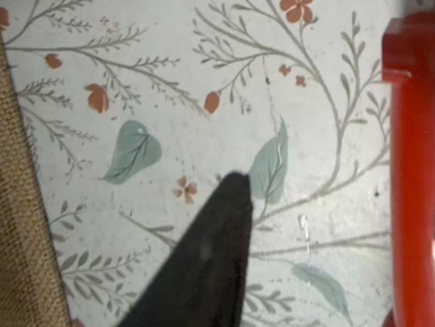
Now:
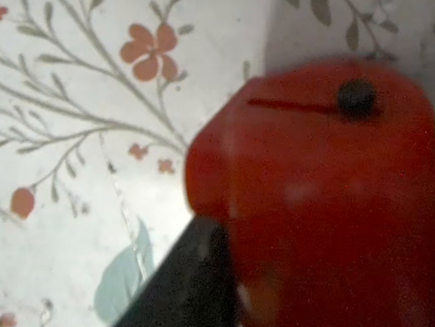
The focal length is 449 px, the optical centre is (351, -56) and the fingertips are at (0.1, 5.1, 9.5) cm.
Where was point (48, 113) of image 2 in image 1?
[234, 42]
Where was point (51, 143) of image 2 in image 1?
[233, 62]
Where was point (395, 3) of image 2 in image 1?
out of view
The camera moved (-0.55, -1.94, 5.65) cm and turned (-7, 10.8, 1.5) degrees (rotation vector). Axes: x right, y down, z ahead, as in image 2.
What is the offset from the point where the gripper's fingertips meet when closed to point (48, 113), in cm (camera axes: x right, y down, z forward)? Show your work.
Same point in image 1: (234, 42)
Lens distortion: small
Without the rotation = (234, 42) rotated by (7, -10.8, -1.5) degrees = (143, -5)
Parallax in y = -5 − 113 = -118 px
Pixels from centre = -5 − (-56) = 51 px
Depth = (focal length × move down − pixels from centre × move ahead) / parallax = (449 × (-1.94) − 51 × 5.65) / (-118) = (-871.06 − 288.15) / (-118) = -1159.21 / (-118) = 9.8 cm
Right of the camera ≈ -6.6 cm
Down from the camera ≈ 3.5 cm
From the fingertips = (right, down, depth) − fingertips = (-6.6, 3.5, 9.8) − (0.1, 5.1, 9.5) = (-6.7, -1.6, 0.3) cm
Between the fingers? no
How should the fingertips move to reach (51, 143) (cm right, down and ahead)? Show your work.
Same point in image 1: (233, 62)
Lens distortion: small
Without the rotation = (233, 62) rotated by (7, -10.8, -1.5) degrees = (144, 15)
Parallax in y = 15 − 143 = -128 px
Pixels from centre = 15 − (-56) = 71 px
Depth = (focal length × move down − pixels from centre × move ahead) / parallax = (449 × (-1.94) − 71 × 5.65) / (-128) = (-871.06 − 401.15) / (-128) = -1272.21 / (-128) = 9.9 cm
Right of the camera ≈ -6.6 cm
Down from the camera ≈ 4.1 cm
From the fingertips = (right, down, depth) − fingertips = (-6.6, 4.1, 9.9) − (0.1, 5.1, 9.5) = (-6.7, -1.0, 0.4) cm
Between the fingers? no
